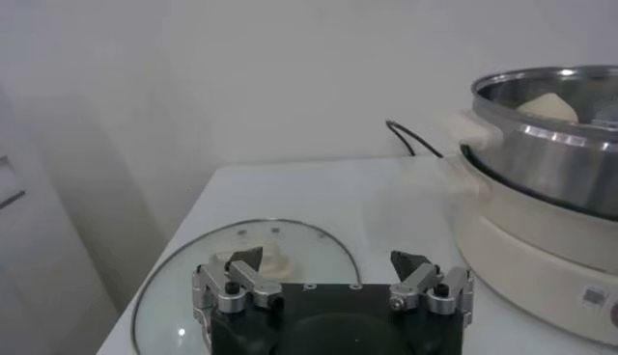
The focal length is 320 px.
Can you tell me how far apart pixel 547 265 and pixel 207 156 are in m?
0.652

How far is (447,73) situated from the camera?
0.641 m

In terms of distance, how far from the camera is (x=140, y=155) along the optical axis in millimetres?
736

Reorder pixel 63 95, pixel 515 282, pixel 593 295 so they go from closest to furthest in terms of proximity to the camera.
pixel 593 295
pixel 515 282
pixel 63 95

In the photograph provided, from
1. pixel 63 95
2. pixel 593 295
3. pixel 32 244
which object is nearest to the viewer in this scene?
pixel 593 295

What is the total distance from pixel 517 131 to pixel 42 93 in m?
0.863

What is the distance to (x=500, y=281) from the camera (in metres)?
0.364

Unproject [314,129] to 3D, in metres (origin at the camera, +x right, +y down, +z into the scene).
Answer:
(0.008, -0.109, 0.704)

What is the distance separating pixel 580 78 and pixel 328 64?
40.5 centimetres

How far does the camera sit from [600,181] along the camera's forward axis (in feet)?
0.850

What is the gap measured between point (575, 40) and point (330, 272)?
64.4 cm

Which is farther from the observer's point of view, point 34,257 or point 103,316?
point 103,316

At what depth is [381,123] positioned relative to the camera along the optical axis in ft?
2.279

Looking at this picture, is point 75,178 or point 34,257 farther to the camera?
point 75,178

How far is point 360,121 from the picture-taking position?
0.693 metres

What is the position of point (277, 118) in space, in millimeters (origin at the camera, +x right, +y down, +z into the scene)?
(-72, -132, 692)

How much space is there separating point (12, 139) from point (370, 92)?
2.186 feet

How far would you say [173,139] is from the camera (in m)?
0.717

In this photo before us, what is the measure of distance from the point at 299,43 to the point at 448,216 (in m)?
0.421

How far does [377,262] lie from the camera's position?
43.9 centimetres

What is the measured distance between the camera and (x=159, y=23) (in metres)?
0.607

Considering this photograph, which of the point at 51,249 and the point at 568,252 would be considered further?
the point at 51,249

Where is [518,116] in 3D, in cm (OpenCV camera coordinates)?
(19.3, -5.8, 29.3)
